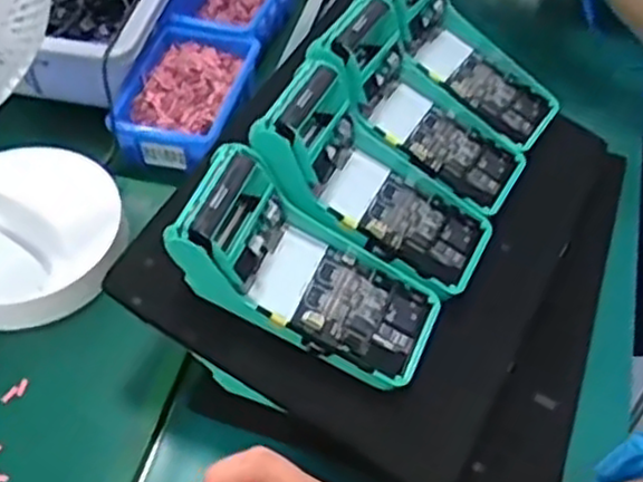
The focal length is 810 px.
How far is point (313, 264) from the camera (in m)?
0.467
